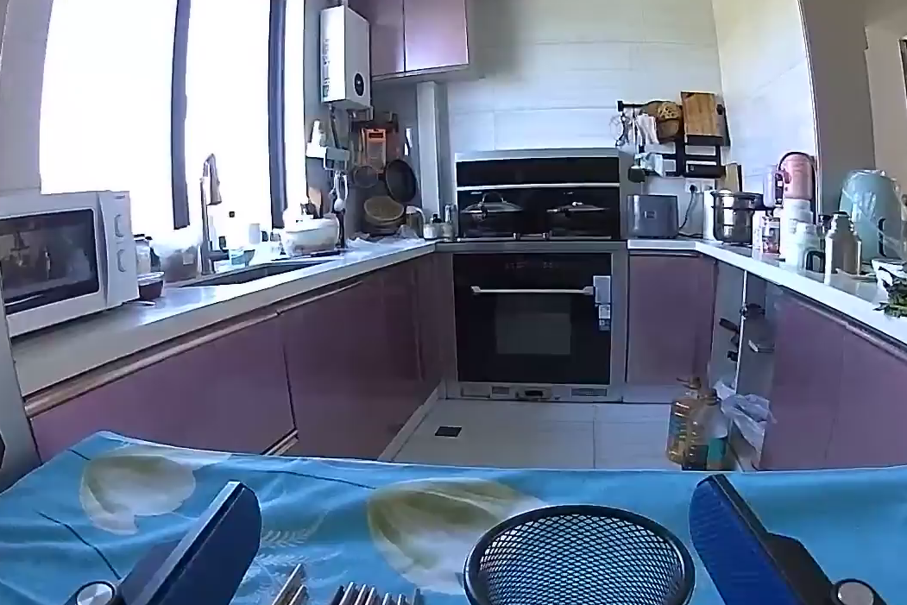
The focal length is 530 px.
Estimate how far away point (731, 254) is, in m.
1.710
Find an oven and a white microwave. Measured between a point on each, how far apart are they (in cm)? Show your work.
Oven: pixel (538, 308), depth ≈ 253.4 cm
White microwave: pixel (68, 258), depth ≈ 78.9 cm
Offset in the image plane ≈ 108.8 cm
Depth offset = 253.4 - 78.9 = 174.5 cm
Straight-line distance = √(offset in the image plane² + depth offset²) = √(108.8² + 174.5²) = 205.6 cm
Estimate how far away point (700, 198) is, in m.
2.698
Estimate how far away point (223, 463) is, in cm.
44.7
